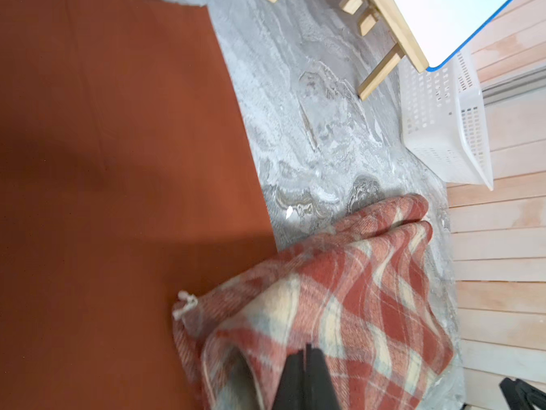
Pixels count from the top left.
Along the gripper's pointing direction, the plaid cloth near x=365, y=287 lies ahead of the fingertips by 5.8 inches.
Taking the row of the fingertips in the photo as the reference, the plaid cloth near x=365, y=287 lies above it.
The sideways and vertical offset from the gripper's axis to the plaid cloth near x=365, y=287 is 2.4 inches to the right and 4.1 inches down.
